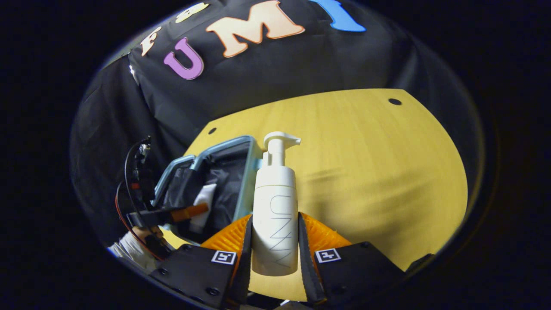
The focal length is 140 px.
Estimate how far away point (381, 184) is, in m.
0.223
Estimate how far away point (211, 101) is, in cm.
69.2
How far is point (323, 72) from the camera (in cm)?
47.4
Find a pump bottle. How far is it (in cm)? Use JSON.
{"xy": [274, 205], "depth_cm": 11.6}
